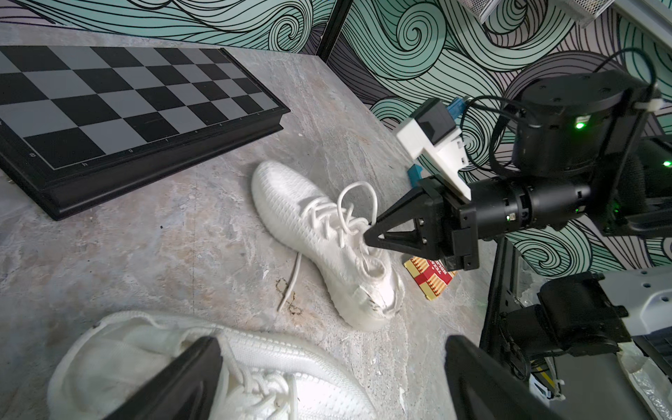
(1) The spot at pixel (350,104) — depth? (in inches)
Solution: about 25.2 in
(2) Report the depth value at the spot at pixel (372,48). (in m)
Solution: about 0.688 m
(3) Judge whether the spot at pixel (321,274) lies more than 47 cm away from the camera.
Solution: no
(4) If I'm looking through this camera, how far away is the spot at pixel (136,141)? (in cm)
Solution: about 23.1 cm
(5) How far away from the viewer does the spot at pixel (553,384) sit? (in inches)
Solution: about 15.2 in
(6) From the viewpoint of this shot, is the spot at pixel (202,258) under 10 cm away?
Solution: no
